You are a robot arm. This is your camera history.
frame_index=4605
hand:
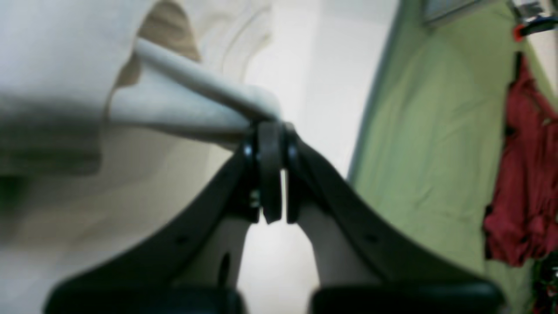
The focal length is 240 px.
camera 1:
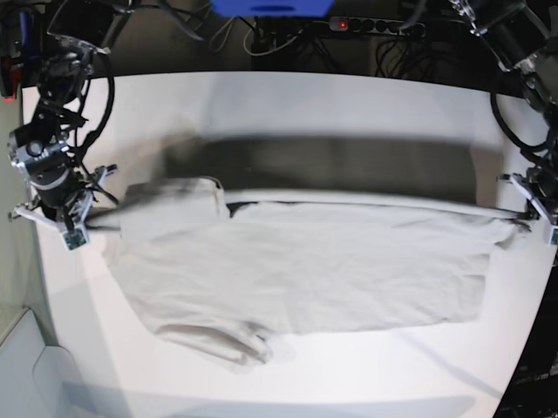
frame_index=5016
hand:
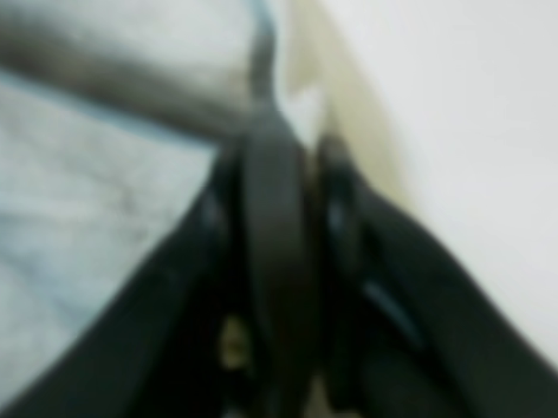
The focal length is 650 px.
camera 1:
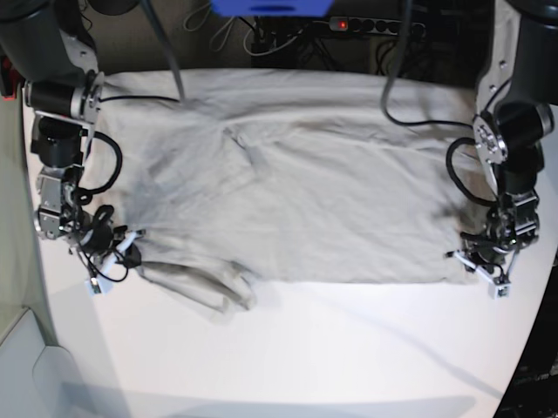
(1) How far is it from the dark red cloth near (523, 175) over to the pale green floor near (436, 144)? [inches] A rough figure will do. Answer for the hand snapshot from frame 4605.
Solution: approx. 14 in
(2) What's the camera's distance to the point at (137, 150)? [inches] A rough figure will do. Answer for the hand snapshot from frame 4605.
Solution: approx. 7 in
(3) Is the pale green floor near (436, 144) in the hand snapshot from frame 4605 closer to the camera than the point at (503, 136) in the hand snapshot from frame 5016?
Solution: nope
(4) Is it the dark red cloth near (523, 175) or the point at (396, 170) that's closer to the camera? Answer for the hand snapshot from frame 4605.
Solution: the point at (396, 170)
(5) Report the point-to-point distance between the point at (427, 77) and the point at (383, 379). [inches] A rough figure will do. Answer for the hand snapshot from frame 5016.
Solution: approx. 2 in
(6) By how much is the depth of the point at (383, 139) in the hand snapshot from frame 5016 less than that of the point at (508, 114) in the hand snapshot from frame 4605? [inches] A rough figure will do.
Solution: 14 in
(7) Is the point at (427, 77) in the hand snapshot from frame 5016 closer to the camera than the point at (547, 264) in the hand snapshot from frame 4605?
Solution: yep
